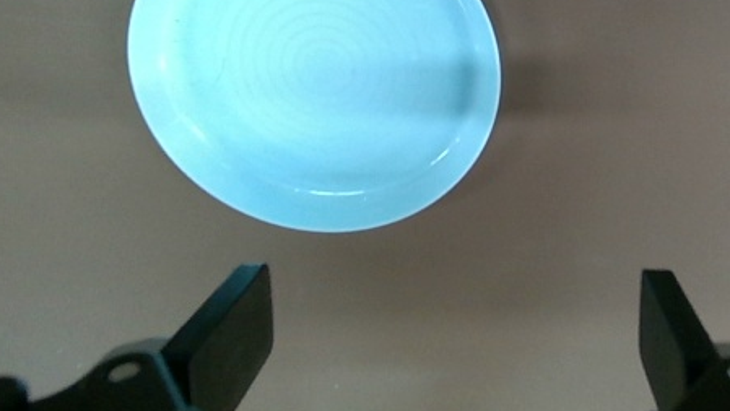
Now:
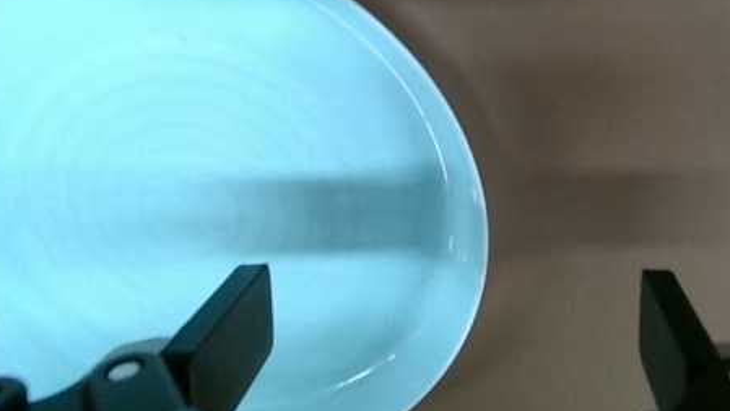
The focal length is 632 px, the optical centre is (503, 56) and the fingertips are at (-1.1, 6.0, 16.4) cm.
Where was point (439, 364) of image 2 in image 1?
[458, 174]
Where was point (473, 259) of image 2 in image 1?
[486, 110]
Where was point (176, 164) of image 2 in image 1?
[318, 38]
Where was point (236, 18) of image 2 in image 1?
out of view
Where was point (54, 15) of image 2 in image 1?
out of view
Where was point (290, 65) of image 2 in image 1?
out of view
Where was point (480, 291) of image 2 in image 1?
[488, 133]
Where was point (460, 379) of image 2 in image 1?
[471, 189]
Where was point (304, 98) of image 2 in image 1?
[398, 3]
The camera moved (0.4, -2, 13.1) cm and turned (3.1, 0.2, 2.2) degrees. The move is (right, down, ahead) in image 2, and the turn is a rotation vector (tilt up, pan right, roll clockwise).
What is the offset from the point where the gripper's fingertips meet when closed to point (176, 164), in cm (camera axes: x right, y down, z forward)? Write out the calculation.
Same point in image 1: (318, 38)
Lens distortion: small
With the camera's turn undone = (318, 38) rotated by (-3.1, -0.2, -2.2) degrees = (316, 79)
Parallax in x = 316 - 176 = 140 px
Pixels from centre = 316 - 503 = -187 px
Depth = (focal length · move right - pixels from centre · move ahead) / parallax = (632 · 0.4 - (-187) · 13.1) / 140 = (252.8 - (-2449.7)) / 140 = 2702.5 / 140 = 19.3 cm
Right of the camera ≈ -10.1 cm
Down from the camera ≈ 3.4 cm
Offset = (right, down, depth) - fingertips = (-10.1, 3.4, 19.3) - (-1.1, 6.0, 16.4) = (-9.0, -2.6, 2.9) cm
Is that point where the fingertips would close? no
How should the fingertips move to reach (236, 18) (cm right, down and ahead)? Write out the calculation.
Same point in image 1: out of view, so can't triangulate
Depth ≈ 17.4 cm
Right of the camera = (x - centre x) · depth / focal length = (236 - 503) · 17.4 / 632 = -7.4 cm
Down from the camera = (y - centre y) · depth / focal length = (18 - 56) · 17.4 / 632 = -1.0 cm
Offset = (right, down, depth) - fingertips = (-7.4, -1.0, 17.4) - (-1.1, 6.0, 16.4) = (-6.3, -7.0, 1.0) cm
Is that point where the fingertips would close? no
